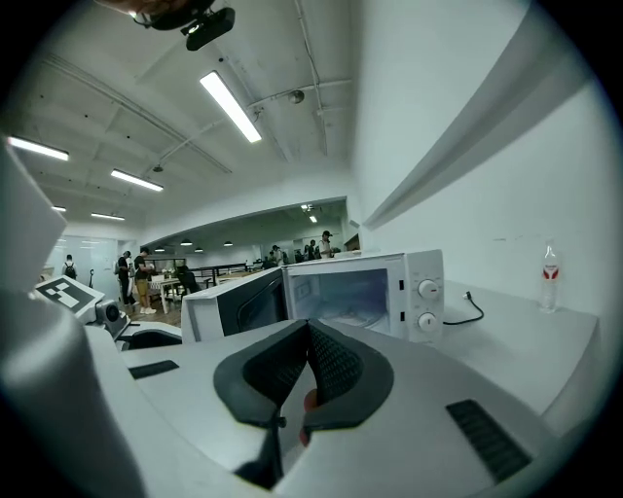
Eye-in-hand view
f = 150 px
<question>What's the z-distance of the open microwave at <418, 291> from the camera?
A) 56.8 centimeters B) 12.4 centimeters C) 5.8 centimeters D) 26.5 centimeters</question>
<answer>D) 26.5 centimeters</answer>
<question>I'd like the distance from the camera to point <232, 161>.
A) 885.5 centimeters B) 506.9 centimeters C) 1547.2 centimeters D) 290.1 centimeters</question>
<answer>D) 290.1 centimeters</answer>
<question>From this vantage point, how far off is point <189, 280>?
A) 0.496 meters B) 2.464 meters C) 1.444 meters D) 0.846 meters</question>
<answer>B) 2.464 meters</answer>
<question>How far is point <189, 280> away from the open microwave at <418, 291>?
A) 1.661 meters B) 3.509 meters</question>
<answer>B) 3.509 meters</answer>
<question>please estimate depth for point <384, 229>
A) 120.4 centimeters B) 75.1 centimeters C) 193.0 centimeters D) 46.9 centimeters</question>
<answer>C) 193.0 centimeters</answer>
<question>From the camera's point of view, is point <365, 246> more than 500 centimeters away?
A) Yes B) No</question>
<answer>B) No</answer>
